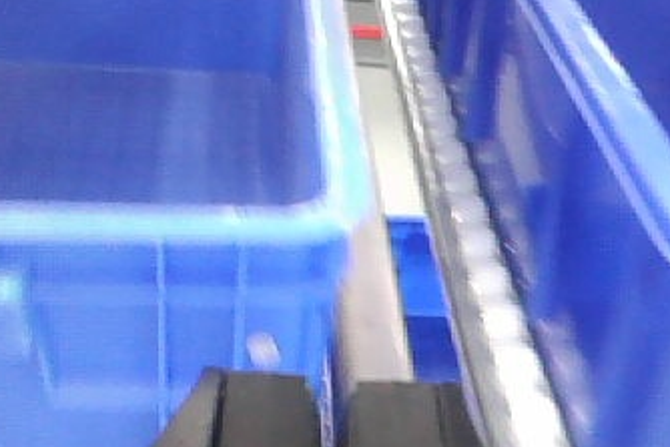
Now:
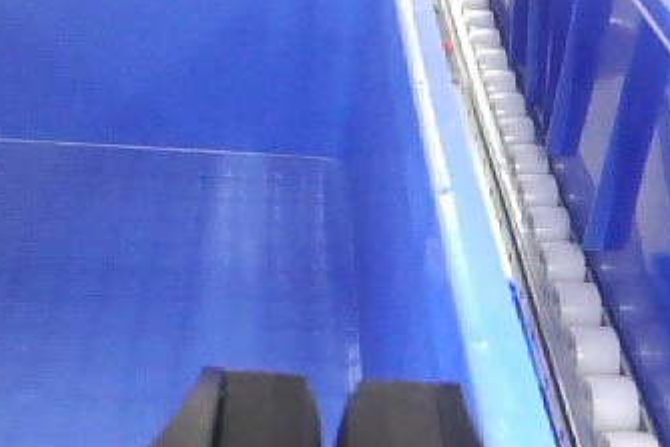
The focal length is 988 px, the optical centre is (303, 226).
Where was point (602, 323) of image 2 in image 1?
[475, 198]
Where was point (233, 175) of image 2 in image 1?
[184, 89]
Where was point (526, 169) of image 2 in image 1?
[427, 89]
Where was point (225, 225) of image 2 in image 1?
[178, 126]
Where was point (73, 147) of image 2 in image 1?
[53, 69]
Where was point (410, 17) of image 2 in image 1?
out of view
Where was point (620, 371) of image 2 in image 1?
[484, 230]
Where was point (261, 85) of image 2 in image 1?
[206, 16]
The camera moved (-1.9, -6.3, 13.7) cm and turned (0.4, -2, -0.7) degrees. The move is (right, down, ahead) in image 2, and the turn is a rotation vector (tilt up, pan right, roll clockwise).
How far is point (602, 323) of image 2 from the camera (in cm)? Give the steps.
Same point in image 1: (475, 198)
Lens distortion: small
With the camera's turn undone = (475, 198) rotated by (-0.4, 2, 0.7) degrees = (511, 207)
Disparity in y = 207 − 323 = -116 px
Pixels from centre = 207 − 226 = -19 px
Depth = (focal length × move down − pixels from centre × move ahead) / disparity = (988 × (-6.3) − (-19) × 13.7) / (-116) = (-6224.4 − (-260.3)) / (-116) = -5964.1 / (-116) = 51.4 cm
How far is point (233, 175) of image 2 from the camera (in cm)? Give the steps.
Same point in image 1: (184, 89)
Lens distortion: small
With the camera's turn undone = (184, 89) rotated by (-0.4, 2, 0.7) degrees = (221, 95)
Disparity in y = 95 − 175 = -80 px
Pixels from centre = 95 − 226 = -131 px
Depth = (focal length × move down − pixels from centre × move ahead) / disparity = (988 × (-6.3) − (-131) × 13.7) / (-80) = (-6224.4 − (-1794.7)) / (-80) = -4429.7 / (-80) = 55.4 cm
